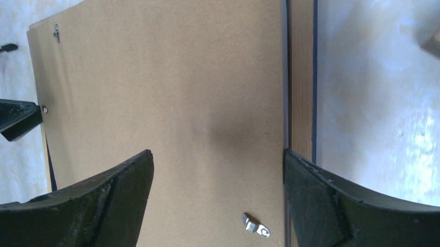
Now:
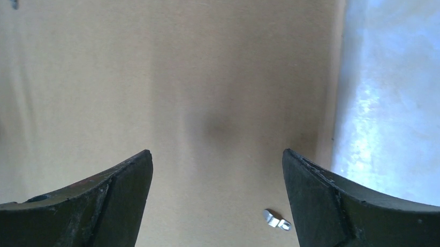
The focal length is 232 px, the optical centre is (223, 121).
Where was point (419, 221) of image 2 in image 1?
on the gripper
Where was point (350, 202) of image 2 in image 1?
on the gripper
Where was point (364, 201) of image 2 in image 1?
on the gripper
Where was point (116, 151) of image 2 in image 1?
hidden
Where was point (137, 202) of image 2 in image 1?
on the gripper
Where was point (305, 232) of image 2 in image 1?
on the gripper
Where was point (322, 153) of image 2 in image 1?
hidden
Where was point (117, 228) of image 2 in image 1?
on the gripper
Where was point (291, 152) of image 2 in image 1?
on the gripper
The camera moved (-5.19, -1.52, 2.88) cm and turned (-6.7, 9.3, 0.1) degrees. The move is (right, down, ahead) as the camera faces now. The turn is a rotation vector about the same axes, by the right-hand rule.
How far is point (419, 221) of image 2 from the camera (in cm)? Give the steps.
Match in image 1: it moves with the camera, so can't triangulate
Depth by eye ≈ 4.7 cm
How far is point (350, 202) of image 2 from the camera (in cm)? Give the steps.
Match in image 1: it moves with the camera, so can't triangulate
Depth by eye ≈ 7.2 cm
